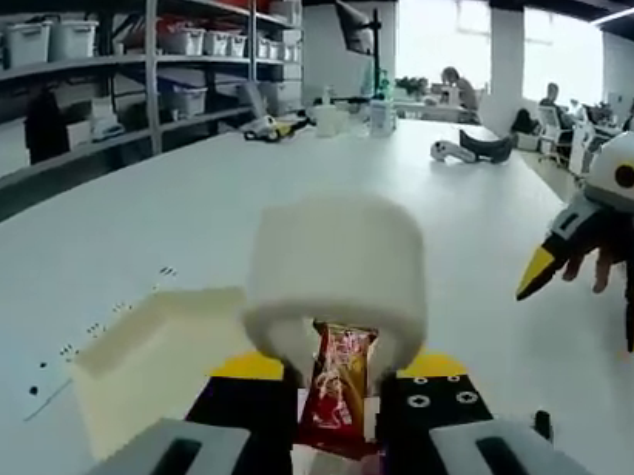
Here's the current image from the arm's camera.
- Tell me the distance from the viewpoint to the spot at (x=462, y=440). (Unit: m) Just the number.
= 0.05
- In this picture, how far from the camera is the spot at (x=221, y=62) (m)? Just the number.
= 2.73
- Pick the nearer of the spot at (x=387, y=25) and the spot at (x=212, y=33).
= spot at (x=212, y=33)
